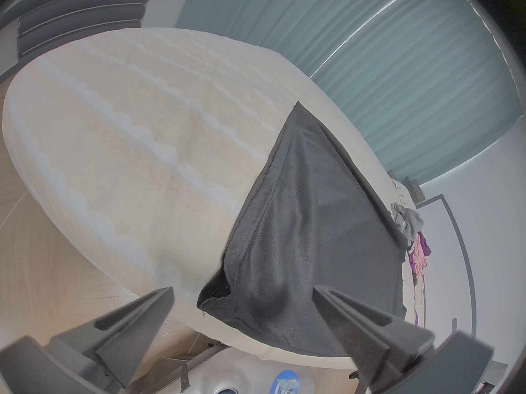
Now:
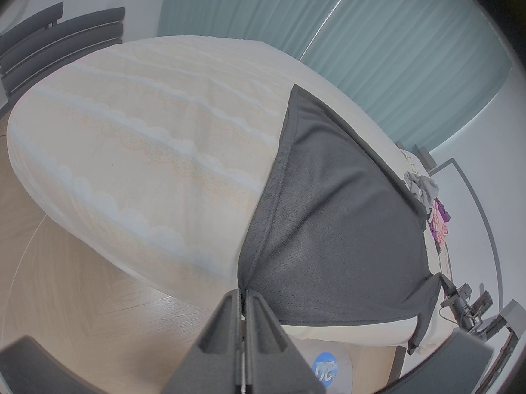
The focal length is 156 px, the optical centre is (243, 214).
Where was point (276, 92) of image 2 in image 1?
[277, 106]
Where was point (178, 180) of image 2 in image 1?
[152, 189]
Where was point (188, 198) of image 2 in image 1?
[158, 210]
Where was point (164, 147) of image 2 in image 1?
[145, 151]
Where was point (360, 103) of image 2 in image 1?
[360, 128]
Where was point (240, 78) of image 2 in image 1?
[243, 86]
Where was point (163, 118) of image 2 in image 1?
[151, 118]
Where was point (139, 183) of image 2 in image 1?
[112, 186]
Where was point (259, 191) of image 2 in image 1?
[235, 211]
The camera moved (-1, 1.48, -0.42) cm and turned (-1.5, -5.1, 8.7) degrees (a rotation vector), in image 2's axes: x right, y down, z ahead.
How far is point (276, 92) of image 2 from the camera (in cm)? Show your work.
Same point in image 1: (277, 106)
Lens distortion: too large to triangulate
Estimated depth ≈ 26.6 cm
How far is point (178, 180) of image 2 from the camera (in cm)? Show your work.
Same point in image 1: (152, 189)
Lens distortion: too large to triangulate
Estimated depth ≈ 11.7 cm
